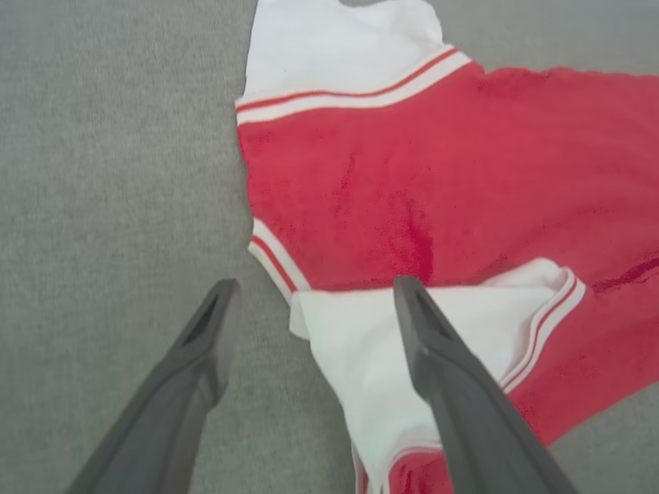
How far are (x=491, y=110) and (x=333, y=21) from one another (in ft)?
0.414

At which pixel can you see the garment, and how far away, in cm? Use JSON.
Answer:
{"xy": [452, 171], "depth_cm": 23.2}

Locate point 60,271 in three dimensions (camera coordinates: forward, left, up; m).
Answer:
(0.174, 0.124, -0.011)

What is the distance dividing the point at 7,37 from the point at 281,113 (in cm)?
16.7

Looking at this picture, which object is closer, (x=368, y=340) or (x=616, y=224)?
(x=368, y=340)

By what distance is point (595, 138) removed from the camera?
27.8 cm

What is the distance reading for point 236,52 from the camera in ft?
0.774

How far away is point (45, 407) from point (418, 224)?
0.637 feet

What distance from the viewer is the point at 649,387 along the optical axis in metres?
0.243

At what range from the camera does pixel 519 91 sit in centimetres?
27.2

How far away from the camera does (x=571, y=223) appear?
0.251m

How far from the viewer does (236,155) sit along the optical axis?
20.9 cm

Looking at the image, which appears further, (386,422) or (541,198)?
(541,198)

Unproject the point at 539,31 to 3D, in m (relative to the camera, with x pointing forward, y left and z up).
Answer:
(0.329, -0.189, 0.194)

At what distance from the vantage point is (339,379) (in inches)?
6.30

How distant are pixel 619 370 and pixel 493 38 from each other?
259mm

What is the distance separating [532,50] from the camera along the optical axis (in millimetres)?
311

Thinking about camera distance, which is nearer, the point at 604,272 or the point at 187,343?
the point at 187,343
